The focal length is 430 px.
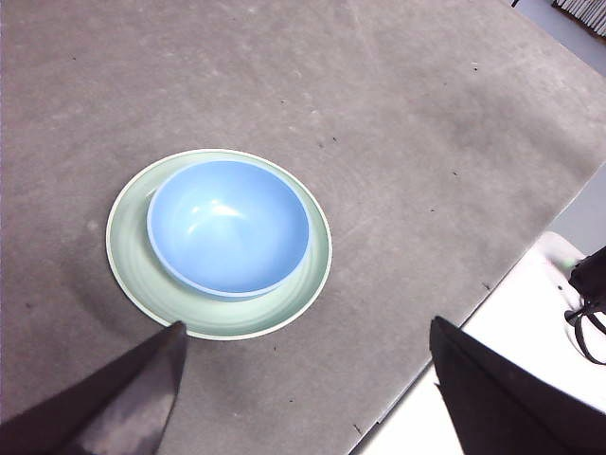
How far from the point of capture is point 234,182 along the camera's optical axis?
1.371ft

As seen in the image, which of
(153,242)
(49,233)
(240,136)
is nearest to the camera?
(153,242)

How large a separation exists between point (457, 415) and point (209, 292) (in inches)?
10.56

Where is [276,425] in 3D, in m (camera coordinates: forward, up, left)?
(0.344, -0.157, 0.026)

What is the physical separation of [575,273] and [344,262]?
278 mm

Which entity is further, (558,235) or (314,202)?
(558,235)

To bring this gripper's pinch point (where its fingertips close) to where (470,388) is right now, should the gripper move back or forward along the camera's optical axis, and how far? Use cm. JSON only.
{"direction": "back", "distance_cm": 2.7}

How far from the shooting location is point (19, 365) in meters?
0.315

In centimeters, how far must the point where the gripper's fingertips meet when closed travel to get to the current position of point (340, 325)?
29.1

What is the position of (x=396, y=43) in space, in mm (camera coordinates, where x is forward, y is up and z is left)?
(694, 297, -138)

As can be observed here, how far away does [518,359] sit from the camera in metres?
0.436

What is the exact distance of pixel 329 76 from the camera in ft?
1.968

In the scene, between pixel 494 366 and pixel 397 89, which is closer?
pixel 494 366

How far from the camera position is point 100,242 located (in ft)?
1.258

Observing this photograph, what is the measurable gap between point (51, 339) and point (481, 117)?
2.005 ft

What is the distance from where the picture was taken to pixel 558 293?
1.633ft

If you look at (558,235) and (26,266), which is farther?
(558,235)

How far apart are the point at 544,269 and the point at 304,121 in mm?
339

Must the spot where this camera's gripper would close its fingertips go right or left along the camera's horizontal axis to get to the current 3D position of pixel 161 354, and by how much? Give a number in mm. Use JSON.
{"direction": "left", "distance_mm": 37}

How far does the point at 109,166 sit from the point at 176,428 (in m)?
0.255

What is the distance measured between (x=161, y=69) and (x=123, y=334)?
32.3cm

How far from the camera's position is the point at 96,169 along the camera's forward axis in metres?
0.421

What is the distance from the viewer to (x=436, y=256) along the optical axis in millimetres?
481

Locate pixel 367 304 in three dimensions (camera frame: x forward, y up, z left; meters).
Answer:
(0.425, -0.076, -0.057)

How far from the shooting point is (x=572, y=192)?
0.613 metres

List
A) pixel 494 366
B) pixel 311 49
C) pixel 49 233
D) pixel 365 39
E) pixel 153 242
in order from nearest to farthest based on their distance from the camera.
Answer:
pixel 494 366
pixel 153 242
pixel 49 233
pixel 311 49
pixel 365 39

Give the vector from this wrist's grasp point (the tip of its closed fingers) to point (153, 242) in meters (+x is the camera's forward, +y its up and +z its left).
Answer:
(0.224, 0.018, 0.127)
